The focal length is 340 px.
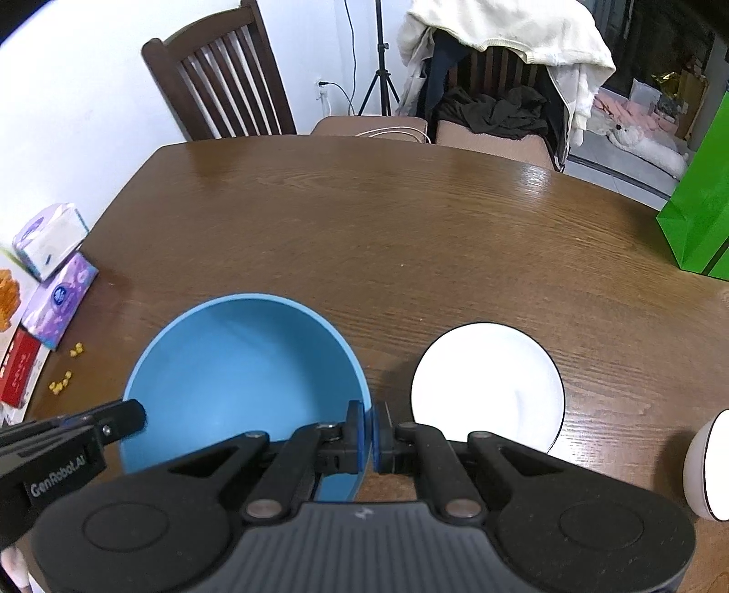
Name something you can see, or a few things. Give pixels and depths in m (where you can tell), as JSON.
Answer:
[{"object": "white plate", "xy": [487, 388], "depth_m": 0.249}, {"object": "green bag", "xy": [697, 205]}, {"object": "white bowl", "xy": [711, 470]}, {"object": "big blue bowl", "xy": [241, 370], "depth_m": 0.201}]

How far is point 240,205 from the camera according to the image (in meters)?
0.410

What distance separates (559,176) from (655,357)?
11.53 inches

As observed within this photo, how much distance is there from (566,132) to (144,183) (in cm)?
122.0

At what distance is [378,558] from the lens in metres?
0.044

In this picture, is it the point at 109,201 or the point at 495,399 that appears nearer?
the point at 495,399

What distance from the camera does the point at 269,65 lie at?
71.9 cm

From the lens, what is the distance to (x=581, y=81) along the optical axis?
688mm

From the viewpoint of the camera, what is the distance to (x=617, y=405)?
0.259m

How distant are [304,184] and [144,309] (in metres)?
0.260

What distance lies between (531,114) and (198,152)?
97.5cm

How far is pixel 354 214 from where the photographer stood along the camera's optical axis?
383mm

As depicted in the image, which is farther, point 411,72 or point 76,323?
point 411,72

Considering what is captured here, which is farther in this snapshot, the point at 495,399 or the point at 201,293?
the point at 201,293

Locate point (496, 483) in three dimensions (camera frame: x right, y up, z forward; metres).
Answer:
(0.029, -0.034, 0.067)

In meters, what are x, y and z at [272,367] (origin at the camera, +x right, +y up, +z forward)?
(-0.057, -0.023, 0.203)

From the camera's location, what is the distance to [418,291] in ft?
1.079

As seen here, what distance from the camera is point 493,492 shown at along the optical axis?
0.220 ft
